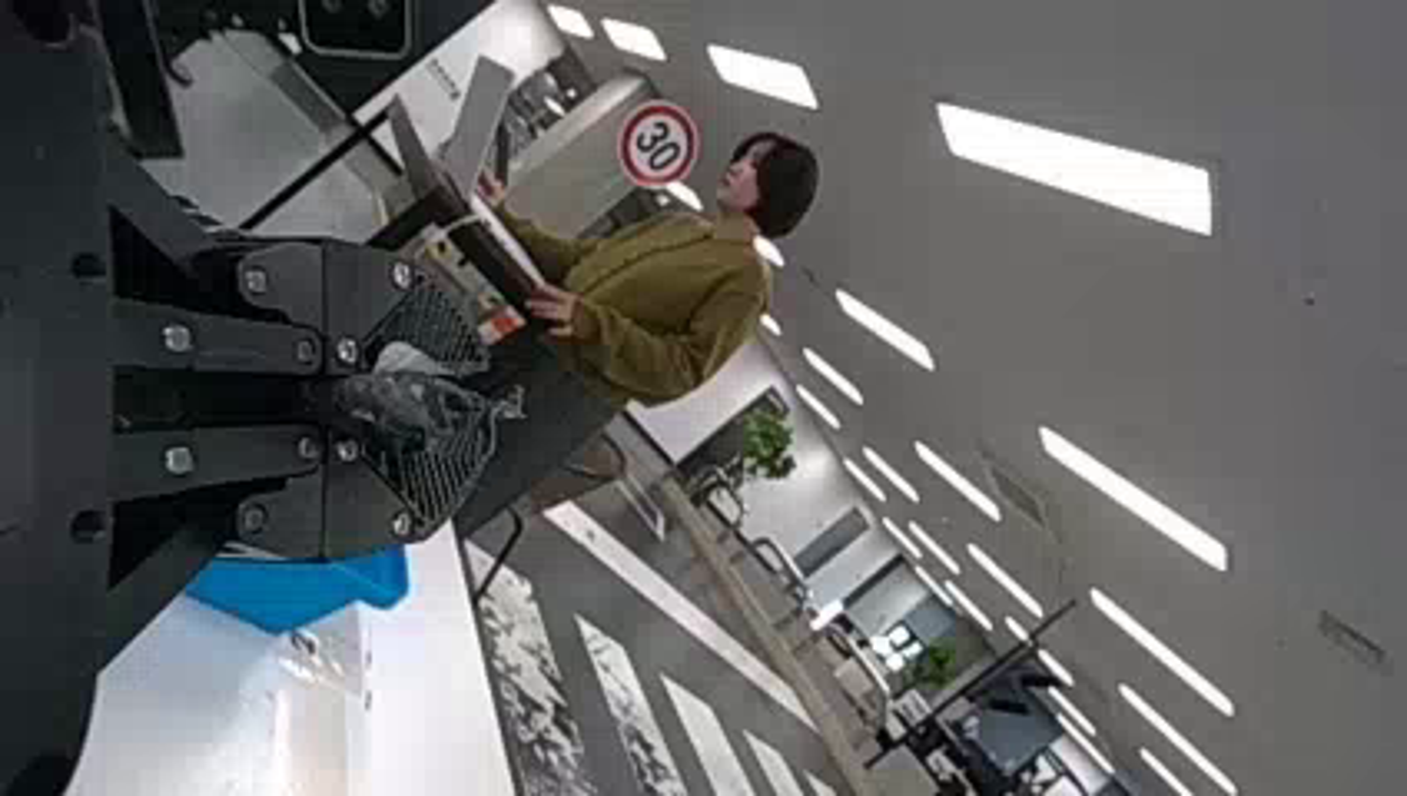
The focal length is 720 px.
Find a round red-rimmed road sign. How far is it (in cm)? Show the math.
Position in the image: (658, 131)
Edges: (658, 104), (658, 187)
Apparent span = 187 − 104 = 83 px
Physical span ≈ 41.6 cm
Depth = focal length × physical span / apparent span = 720 × 41.6 / 83 = 360.9 cm
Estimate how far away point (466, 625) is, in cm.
66.1
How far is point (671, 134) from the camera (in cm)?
377.1
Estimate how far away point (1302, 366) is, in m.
2.54
